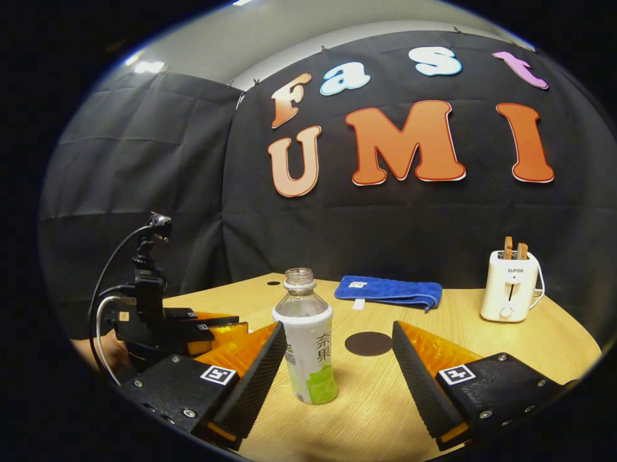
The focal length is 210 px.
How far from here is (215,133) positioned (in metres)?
1.077

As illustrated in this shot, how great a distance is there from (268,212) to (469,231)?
77.3cm

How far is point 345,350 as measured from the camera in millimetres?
337

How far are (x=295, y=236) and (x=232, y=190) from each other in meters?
0.553

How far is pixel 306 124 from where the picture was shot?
0.747m

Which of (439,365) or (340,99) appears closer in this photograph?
(439,365)

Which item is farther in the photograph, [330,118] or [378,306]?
[330,118]

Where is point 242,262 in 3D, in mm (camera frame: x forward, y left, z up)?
(1051, 356, -185)

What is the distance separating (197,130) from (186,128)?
0.086m

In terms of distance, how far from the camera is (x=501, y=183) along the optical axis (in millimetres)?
344

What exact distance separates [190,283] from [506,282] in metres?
1.308

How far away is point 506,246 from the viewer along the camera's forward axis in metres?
0.301

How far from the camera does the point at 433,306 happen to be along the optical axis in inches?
16.59

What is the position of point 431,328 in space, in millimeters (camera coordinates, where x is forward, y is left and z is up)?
(339, -259, -242)

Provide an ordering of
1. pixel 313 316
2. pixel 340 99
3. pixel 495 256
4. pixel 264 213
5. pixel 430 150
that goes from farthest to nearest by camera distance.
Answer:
pixel 264 213 > pixel 340 99 > pixel 430 150 > pixel 495 256 > pixel 313 316

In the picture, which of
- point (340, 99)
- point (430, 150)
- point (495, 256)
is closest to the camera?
point (495, 256)

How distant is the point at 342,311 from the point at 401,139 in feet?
1.942

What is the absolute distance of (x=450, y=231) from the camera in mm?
458

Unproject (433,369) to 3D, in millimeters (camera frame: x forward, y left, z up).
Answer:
(64, -57, -78)

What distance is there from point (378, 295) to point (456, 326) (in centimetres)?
25.4

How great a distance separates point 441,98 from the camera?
410mm

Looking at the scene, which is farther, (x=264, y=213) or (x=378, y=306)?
(x=264, y=213)

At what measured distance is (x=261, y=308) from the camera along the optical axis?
610 mm
